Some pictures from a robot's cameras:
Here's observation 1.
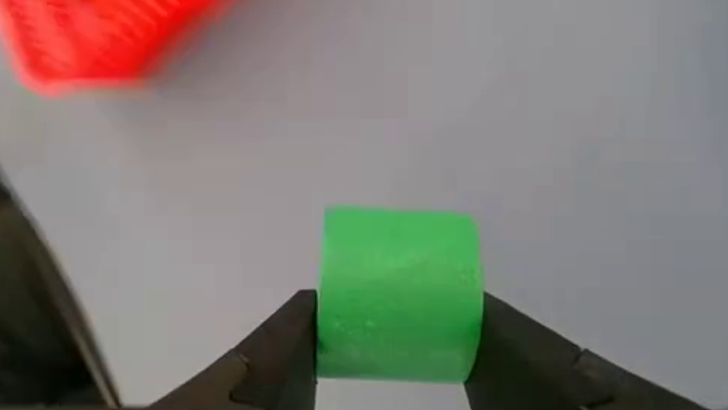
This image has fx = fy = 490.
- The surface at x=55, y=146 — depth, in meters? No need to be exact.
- Looks like 0.28 metres.
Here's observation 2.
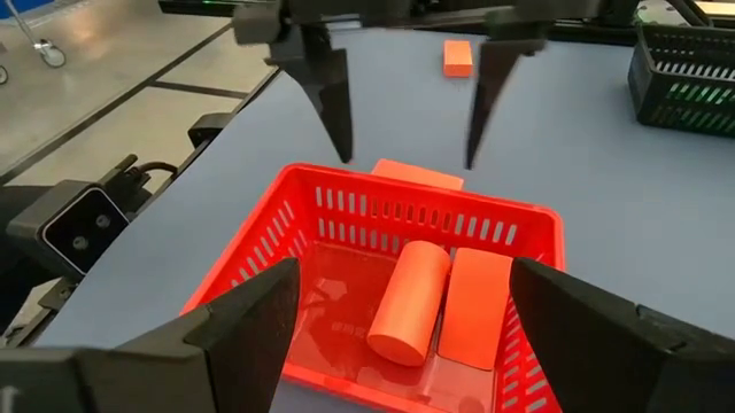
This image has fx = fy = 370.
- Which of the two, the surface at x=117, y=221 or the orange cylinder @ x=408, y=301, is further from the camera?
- The surface at x=117, y=221.
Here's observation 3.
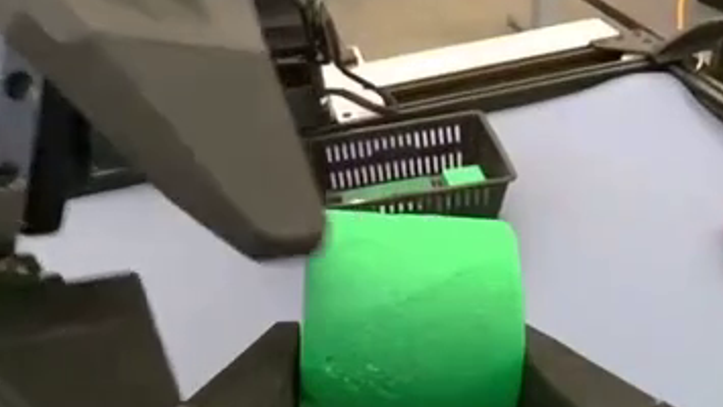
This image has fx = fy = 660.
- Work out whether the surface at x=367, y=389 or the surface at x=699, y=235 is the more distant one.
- The surface at x=699, y=235 lies farther out.
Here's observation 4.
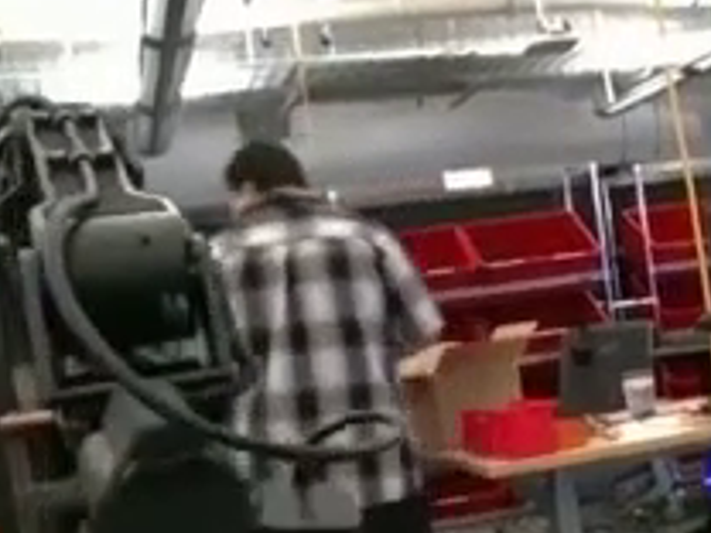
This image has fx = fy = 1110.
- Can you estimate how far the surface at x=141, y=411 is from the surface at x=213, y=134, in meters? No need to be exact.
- That's roughly 4.60 metres.
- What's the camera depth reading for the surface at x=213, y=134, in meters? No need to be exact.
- Estimated at 4.94 metres.
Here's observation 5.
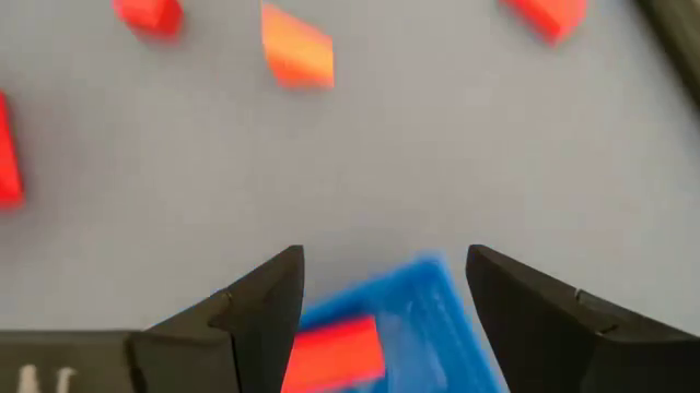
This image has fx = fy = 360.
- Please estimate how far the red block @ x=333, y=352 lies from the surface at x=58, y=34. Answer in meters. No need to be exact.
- My estimate is 0.30 metres.
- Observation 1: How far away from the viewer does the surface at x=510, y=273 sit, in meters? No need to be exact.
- 0.19 metres or so.
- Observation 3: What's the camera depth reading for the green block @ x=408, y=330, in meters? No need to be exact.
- 0.09 metres, roughly.
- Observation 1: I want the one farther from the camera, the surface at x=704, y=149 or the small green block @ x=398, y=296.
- The surface at x=704, y=149 sits farther back.
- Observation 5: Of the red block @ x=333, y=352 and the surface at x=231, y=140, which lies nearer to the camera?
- It's the red block @ x=333, y=352.
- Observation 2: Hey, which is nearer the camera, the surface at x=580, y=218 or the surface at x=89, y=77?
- Should be the surface at x=580, y=218.
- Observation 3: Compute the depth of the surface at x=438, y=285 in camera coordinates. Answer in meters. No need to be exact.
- 0.09 metres, roughly.
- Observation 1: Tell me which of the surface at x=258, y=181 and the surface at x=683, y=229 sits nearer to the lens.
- The surface at x=683, y=229, it seems.
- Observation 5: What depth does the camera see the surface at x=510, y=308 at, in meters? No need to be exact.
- Depth: 0.08 metres.
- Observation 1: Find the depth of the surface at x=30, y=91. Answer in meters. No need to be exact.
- The surface at x=30, y=91 sits about 0.29 metres away.
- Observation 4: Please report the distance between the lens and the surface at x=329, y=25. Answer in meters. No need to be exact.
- Looks like 4.86 metres.
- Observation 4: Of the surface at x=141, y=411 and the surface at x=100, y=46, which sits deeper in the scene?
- Farther: the surface at x=100, y=46
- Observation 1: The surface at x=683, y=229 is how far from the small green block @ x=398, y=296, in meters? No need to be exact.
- ~0.13 metres
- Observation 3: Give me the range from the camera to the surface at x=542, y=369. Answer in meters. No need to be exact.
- 0.08 metres.
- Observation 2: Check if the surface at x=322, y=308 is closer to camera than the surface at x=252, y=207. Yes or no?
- yes
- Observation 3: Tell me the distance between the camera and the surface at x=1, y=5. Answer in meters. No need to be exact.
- Estimated at 0.08 metres.
